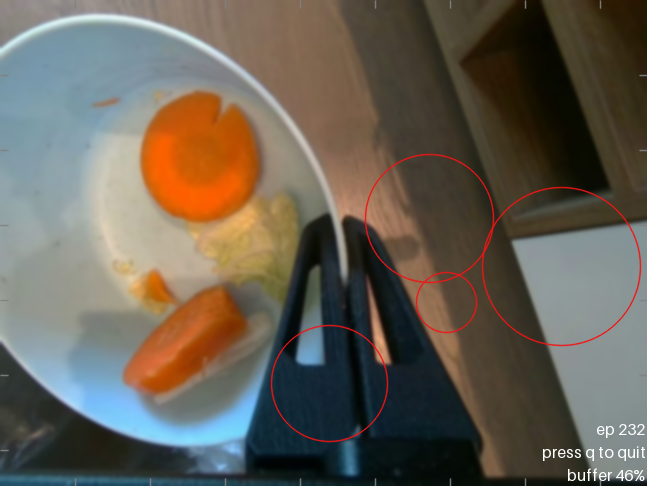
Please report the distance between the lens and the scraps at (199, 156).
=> 13.7 cm
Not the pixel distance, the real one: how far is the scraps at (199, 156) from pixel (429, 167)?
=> 47.5 cm
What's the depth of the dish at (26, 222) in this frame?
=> 13.7 cm
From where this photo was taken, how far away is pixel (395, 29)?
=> 59.2 cm
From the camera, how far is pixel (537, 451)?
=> 54.8 cm
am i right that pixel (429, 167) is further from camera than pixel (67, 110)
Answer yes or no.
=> Yes
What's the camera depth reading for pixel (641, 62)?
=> 30.3 cm
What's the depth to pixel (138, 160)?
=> 15.1 cm
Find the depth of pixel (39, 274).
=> 14.0 cm
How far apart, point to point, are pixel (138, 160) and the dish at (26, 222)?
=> 4.2 cm
